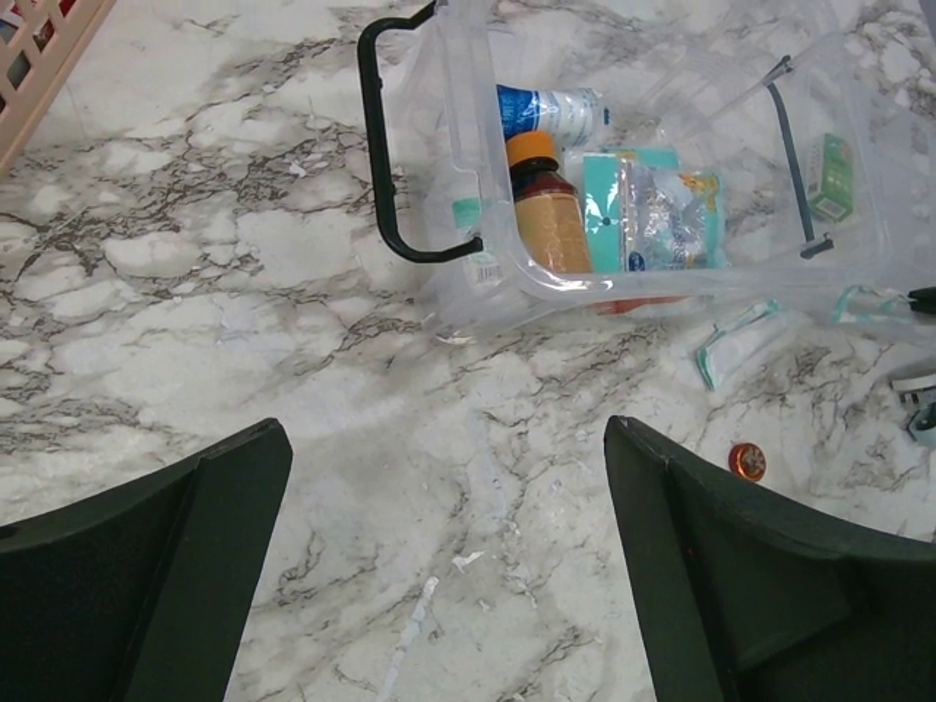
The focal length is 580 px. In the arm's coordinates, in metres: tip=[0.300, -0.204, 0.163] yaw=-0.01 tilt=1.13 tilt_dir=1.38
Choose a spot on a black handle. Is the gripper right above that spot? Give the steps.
Black handle: at (372, 84)
Spot straight below the gripper: (350, 458)
Gap right in the picture ≈ -0.012 m (as if seen from straight overhead; perspective puts the point's pixel right of the landing spot)
Gap up in the picture ≈ 0.148 m
Picture right, in the arm's axes = (cos(yaw), sin(yaw)) = (cos(-0.01), sin(-0.01)) = (1.000, -0.010)
Picture up, in the arm's axes = (-sin(yaw), cos(yaw)) = (0.010, 1.000)
Move = gap right × picture right + gap up × picture up = -0.012 × (1.000, -0.010) + 0.148 × (0.010, 1.000) = (-0.011, 0.148) m
Goal = tip + move = (0.300, -0.204) + (-0.011, 0.148) = (0.289, -0.056) m
Length of the move = √((-0.011)² + 0.148²) = 0.148 m
Lined up (within 0.02 m)? 0.148 ≥ 0.02, so no
